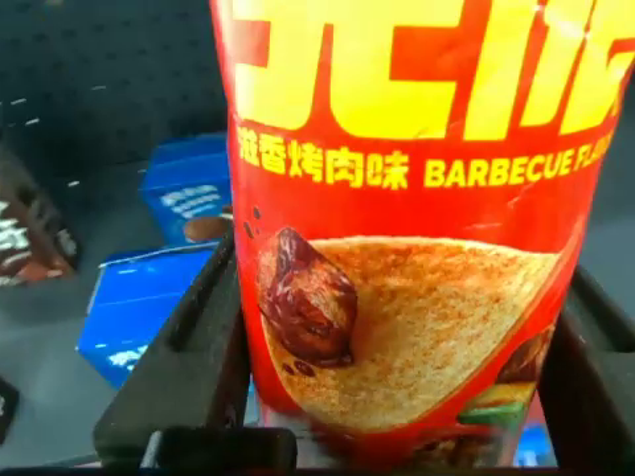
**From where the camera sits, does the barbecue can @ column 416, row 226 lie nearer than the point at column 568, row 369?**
yes

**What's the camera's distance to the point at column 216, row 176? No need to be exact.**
Somewhere near 36 centimetres.

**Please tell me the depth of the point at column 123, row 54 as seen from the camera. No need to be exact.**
The point at column 123, row 54 sits about 39 centimetres away.

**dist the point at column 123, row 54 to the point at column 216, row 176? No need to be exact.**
It's about 14 centimetres.

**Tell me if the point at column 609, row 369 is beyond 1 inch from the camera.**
yes

